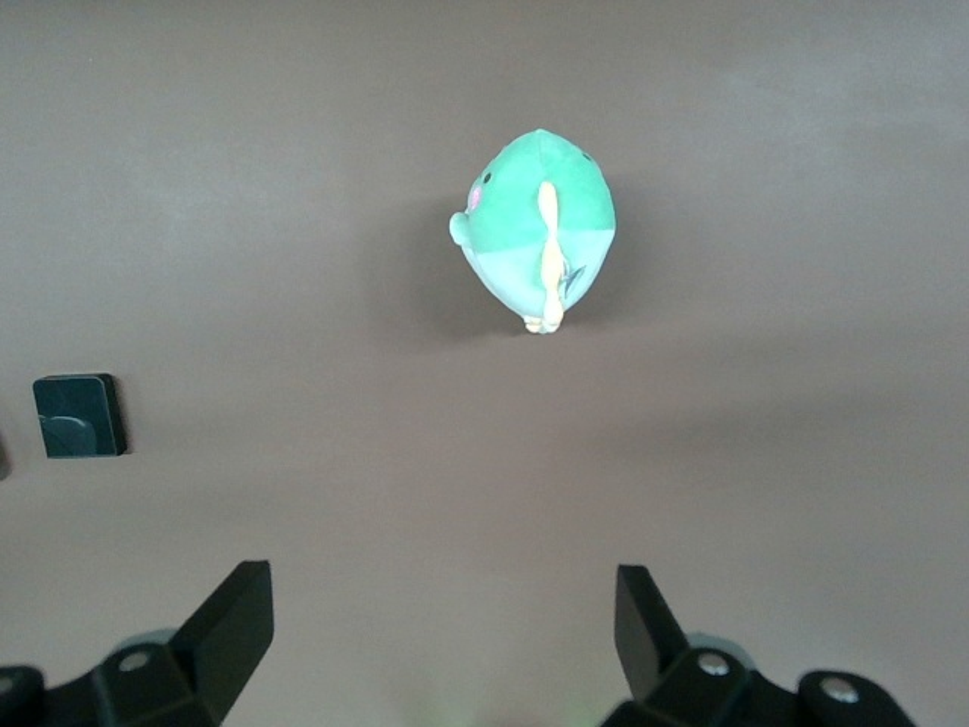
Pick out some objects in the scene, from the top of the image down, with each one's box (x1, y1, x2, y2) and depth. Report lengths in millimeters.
teal plush toy: [450, 129, 616, 333], 378 mm
black square box: [33, 374, 127, 459], 580 mm

